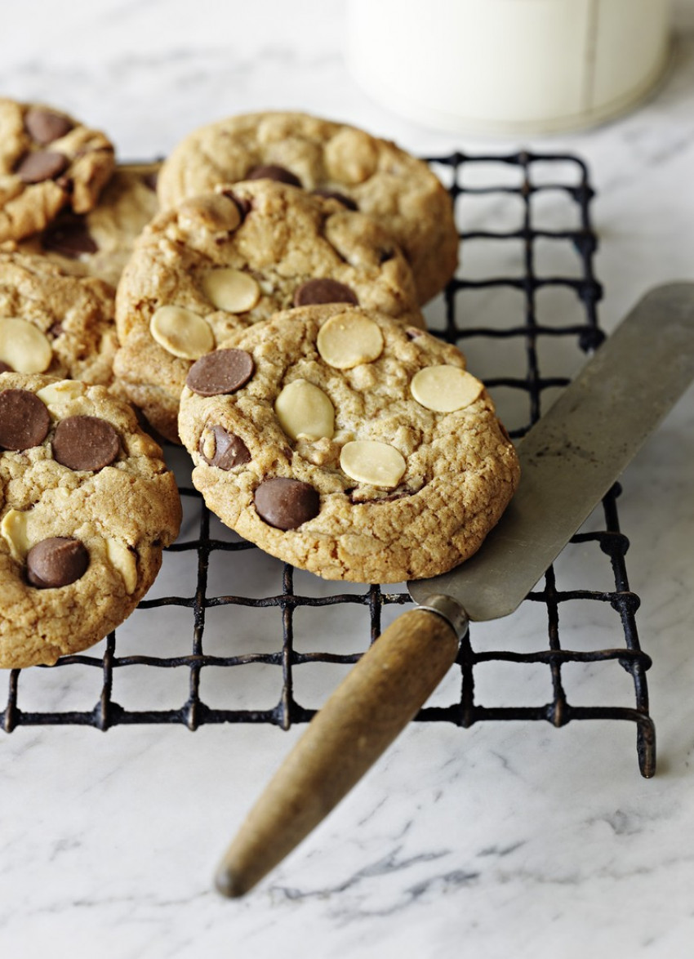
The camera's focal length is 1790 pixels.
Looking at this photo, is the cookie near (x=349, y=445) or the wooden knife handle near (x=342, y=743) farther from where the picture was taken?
the cookie

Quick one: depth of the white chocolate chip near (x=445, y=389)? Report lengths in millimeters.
463 millimeters

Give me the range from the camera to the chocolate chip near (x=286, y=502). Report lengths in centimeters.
43.3 centimeters

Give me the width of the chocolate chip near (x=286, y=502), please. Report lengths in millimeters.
16 millimeters

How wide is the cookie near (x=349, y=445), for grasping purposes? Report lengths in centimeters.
8.5 centimeters

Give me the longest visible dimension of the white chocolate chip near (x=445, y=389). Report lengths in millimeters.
19 millimeters

